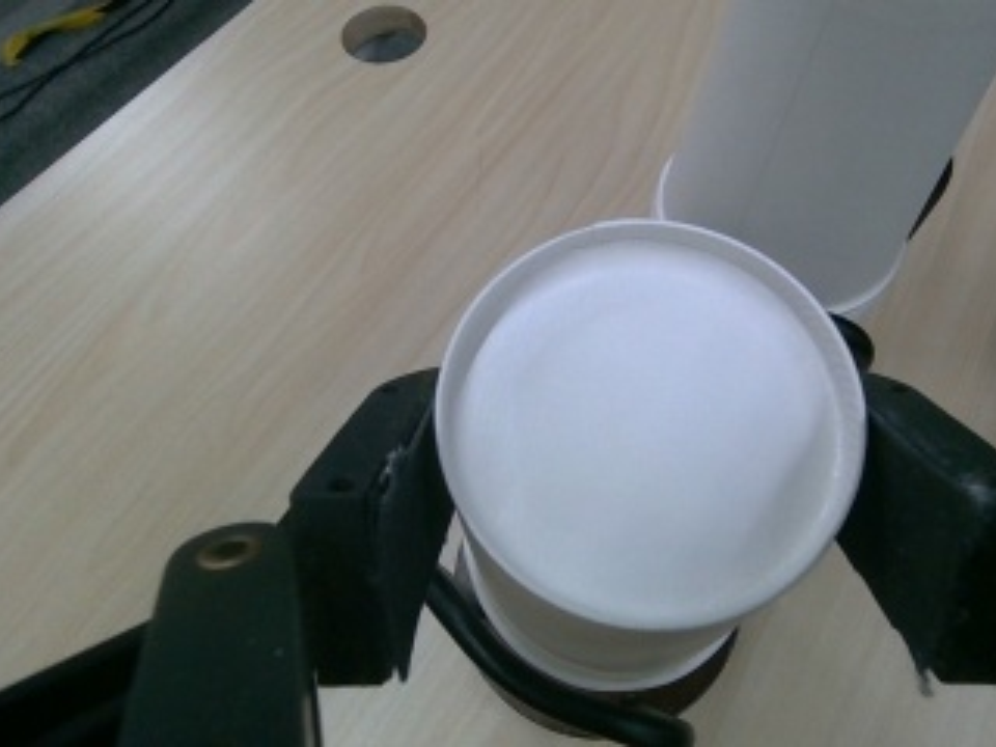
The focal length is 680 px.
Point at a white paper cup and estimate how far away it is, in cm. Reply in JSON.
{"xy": [652, 412], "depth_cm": 8.3}
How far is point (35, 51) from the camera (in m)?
1.332
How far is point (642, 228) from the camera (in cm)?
8.9
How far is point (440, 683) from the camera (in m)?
0.247
